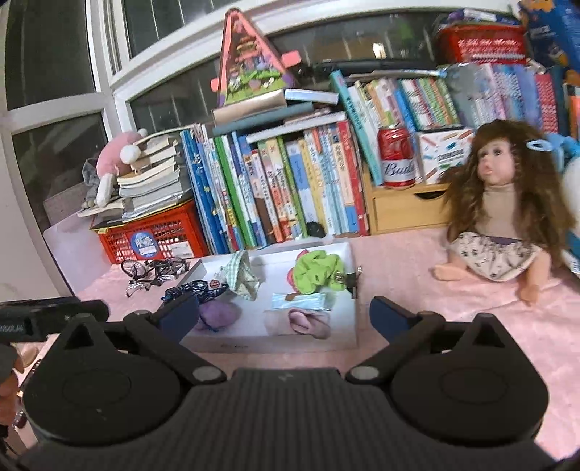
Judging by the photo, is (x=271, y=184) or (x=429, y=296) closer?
(x=429, y=296)

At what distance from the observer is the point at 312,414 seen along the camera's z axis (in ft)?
0.14

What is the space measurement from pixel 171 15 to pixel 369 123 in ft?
2.52

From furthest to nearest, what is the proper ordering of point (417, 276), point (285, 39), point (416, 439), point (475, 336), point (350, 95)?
point (285, 39) → point (350, 95) → point (417, 276) → point (475, 336) → point (416, 439)

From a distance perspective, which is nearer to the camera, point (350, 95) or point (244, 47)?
point (350, 95)

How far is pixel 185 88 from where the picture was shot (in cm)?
76.8

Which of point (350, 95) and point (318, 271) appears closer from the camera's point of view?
point (318, 271)

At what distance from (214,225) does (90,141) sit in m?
0.56

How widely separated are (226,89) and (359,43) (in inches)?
14.91

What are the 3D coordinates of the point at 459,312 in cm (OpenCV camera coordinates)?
(21.1, 10.1, 27.0)

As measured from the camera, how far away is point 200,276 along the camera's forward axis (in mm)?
510

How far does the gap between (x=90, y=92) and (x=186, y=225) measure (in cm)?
64.6

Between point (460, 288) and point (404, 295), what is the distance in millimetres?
82

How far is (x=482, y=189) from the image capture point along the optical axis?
1.046ft

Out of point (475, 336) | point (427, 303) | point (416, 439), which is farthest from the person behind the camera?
point (427, 303)

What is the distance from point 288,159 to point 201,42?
45.4 cm

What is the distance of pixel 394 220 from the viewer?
1.629ft

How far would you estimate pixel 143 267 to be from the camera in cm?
60.0

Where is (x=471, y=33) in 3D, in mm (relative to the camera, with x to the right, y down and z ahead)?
(373, -399, 335)

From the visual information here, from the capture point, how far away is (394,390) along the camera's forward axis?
48 millimetres

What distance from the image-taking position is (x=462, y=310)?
271 mm

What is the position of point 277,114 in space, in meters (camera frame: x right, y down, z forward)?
(-0.018, -0.224, 0.491)

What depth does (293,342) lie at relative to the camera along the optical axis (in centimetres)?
28.2
